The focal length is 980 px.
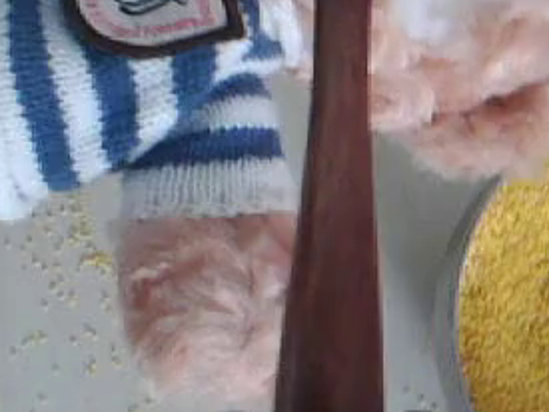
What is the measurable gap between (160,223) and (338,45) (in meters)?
0.12

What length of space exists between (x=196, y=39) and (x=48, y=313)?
153 millimetres

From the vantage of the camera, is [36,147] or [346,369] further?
[36,147]

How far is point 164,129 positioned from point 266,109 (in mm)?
30

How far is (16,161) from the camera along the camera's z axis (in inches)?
8.63

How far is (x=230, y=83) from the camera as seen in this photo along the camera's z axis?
23.7cm

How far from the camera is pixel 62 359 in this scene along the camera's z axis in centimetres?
33.5

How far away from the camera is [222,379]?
0.22 m

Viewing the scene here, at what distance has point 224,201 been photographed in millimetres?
231

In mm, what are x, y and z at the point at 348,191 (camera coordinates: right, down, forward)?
(8, -2, 108)

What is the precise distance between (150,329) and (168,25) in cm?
6.7

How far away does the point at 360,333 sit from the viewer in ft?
0.34

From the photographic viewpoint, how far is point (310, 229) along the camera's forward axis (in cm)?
10.8

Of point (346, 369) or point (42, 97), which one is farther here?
point (42, 97)

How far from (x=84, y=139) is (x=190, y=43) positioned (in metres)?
0.03

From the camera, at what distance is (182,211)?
0.23 meters

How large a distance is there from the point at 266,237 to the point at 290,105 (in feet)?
0.48

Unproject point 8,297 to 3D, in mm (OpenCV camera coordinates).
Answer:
(-89, 31, 337)

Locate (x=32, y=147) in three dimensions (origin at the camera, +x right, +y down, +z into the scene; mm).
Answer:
(-52, -13, 218)

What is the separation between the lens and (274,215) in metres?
0.23
